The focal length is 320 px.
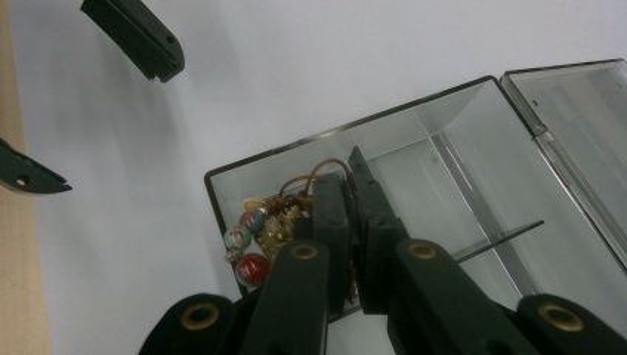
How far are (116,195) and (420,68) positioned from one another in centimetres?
17.6

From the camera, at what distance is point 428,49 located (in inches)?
7.62

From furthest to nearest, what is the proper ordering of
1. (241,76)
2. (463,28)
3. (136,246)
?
(463,28)
(241,76)
(136,246)

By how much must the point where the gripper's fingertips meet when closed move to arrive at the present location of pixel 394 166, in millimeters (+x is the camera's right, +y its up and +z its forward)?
(32, 12, 51)

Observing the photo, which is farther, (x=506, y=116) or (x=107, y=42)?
(x=107, y=42)

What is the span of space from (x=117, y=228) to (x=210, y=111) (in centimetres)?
7.2

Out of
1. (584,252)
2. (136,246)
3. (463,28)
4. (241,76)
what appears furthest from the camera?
(463,28)

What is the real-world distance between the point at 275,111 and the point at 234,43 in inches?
2.03

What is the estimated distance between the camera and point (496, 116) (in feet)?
0.449

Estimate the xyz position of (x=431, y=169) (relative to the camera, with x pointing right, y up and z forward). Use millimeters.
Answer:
(61, 4, 164)

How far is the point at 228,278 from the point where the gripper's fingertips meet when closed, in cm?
6.7

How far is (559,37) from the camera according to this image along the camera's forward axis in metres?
0.204

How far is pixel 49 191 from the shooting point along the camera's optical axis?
0.330ft

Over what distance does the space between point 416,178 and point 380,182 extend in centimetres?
1.9

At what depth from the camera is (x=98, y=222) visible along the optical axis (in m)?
0.147

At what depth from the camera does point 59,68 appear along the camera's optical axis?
0.173 metres

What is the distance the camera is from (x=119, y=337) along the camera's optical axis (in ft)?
0.431

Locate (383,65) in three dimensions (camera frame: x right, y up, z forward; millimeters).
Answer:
(41, 65, 187)

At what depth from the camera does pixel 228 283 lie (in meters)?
0.141

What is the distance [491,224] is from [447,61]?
0.325 ft

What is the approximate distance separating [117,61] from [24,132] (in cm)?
5.8

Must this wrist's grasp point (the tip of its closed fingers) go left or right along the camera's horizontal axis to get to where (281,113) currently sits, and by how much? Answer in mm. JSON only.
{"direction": "left", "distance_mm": 26}

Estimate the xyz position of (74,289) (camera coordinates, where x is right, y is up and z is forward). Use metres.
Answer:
(-0.102, -0.048, 0.136)

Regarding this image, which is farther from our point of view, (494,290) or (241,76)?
(241,76)

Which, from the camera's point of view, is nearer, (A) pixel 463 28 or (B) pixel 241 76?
(B) pixel 241 76

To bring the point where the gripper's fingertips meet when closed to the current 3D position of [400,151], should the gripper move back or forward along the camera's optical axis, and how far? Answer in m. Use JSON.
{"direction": "forward", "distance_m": 0.054}

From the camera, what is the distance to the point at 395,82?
18.4 cm
